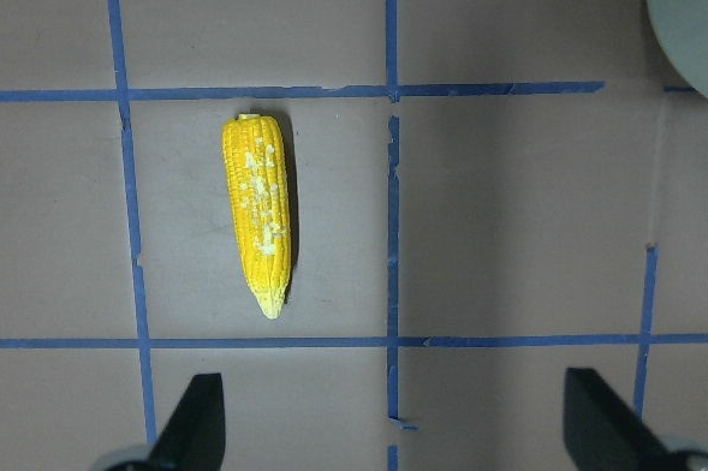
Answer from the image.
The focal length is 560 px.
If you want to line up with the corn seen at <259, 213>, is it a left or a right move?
Left.
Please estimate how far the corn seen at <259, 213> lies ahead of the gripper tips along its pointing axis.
30.4 centimetres.
